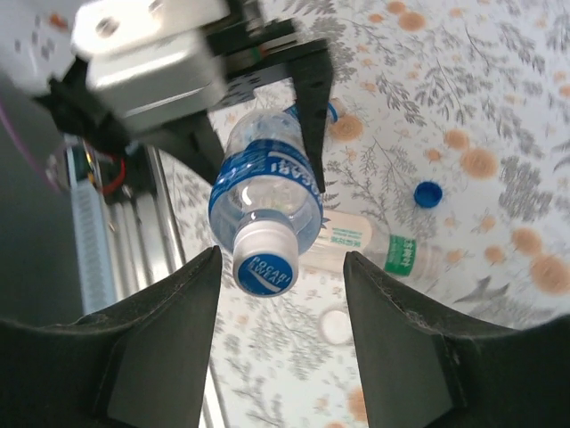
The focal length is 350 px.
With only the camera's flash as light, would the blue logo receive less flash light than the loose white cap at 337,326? No
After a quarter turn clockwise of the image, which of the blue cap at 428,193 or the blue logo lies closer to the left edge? The blue logo
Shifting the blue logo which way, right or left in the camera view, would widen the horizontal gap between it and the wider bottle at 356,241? Left
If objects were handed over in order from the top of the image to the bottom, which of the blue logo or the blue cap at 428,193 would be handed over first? The blue cap
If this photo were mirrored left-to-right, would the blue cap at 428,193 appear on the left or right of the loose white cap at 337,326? Left
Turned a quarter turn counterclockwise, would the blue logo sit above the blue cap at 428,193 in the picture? No
